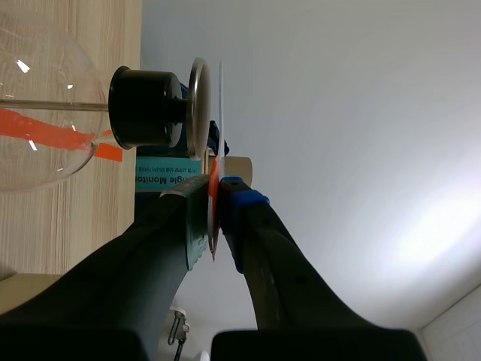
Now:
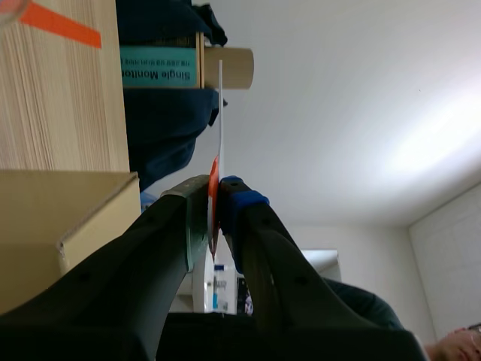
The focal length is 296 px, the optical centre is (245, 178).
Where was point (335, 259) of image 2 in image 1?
out of view
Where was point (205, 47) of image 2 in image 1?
[209, 155]
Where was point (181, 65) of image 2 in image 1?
[188, 171]
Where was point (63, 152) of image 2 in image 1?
[78, 254]
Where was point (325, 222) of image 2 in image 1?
hidden
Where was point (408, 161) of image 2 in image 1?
[407, 257]
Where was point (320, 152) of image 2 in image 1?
[318, 248]
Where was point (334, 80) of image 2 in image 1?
[326, 181]
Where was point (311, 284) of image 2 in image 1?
on the gripper
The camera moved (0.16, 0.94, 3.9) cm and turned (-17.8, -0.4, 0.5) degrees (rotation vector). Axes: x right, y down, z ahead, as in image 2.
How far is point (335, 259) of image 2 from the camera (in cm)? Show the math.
Same point in image 1: out of view, so can't triangulate
Depth by eye ≈ 244.6 cm
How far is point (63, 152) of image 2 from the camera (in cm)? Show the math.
Same point in image 1: (78, 254)
Lens distortion: small
Corrected for the turn = (78, 254) rotated by (17.8, 0.4, -0.5) degrees = (86, 162)
Disparity in x = 86 − 63 = 23 px
Pixels from centre = 86 − 245 = -159 px
Depth = (focal length × move right − pixels from centre × move ahead) / disparity = (296 × 0.16 − (-159) × 3.9) / 23 = (47.36 − (-620.1)) / 23 = 667.46 / 23 = 29.0 cm
